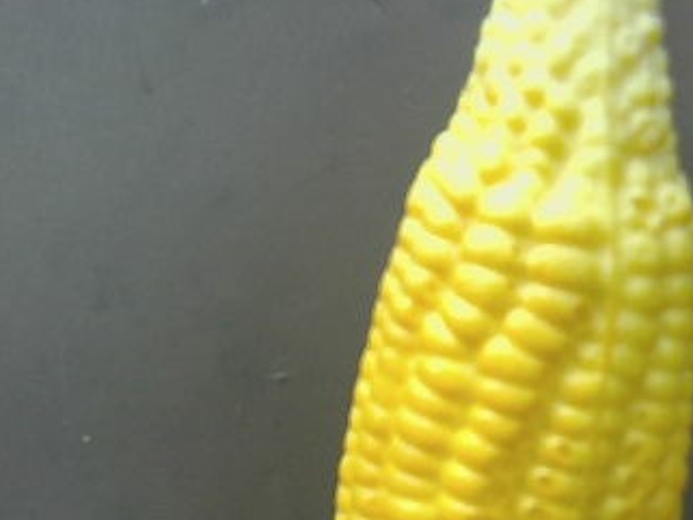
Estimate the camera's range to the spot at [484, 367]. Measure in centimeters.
The depth is 11.2 cm.
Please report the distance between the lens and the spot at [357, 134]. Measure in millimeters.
The camera is 152 mm from the spot at [357, 134].
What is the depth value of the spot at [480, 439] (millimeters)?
Somewhere near 113 mm.
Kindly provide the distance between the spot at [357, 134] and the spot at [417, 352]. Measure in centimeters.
Straight line: 4.6 cm.
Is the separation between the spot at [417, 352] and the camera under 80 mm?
No
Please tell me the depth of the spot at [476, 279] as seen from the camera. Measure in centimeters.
Roughly 11.3 cm from the viewpoint.
